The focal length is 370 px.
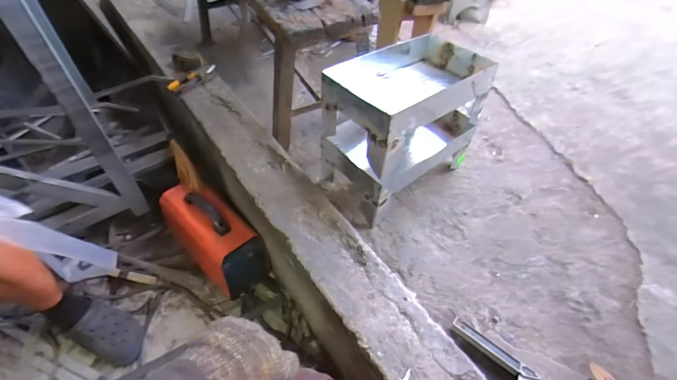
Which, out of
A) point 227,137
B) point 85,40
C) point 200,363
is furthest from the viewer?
point 85,40

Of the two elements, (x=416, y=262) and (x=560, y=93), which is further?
(x=560, y=93)

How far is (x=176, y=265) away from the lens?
114.9 centimetres

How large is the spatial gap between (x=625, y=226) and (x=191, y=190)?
1190 millimetres

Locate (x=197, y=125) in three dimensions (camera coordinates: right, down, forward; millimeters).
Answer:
(-417, -192, 1099)

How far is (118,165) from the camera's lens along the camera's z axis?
1.074 m

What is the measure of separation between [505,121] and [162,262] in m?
1.210

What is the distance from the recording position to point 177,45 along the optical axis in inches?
54.29

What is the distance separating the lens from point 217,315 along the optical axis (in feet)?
3.505

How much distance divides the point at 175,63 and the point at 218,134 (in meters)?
0.366

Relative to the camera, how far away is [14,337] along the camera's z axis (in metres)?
1.004

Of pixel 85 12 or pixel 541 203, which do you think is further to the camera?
pixel 85 12

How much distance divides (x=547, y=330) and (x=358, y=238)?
449 millimetres

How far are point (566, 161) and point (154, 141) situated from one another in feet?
4.281

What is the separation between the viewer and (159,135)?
1275mm

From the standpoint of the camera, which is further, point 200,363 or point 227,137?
point 227,137

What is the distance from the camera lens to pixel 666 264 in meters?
0.898

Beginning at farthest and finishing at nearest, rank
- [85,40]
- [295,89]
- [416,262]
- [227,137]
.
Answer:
[85,40], [295,89], [227,137], [416,262]

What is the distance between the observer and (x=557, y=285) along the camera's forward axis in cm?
87.6

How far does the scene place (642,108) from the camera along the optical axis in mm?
1319

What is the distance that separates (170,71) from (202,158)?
299 mm

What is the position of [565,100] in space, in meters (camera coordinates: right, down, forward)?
(0.817, -0.322, 1.346)

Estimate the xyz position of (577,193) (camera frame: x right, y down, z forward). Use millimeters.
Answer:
(677, 11, 1059)
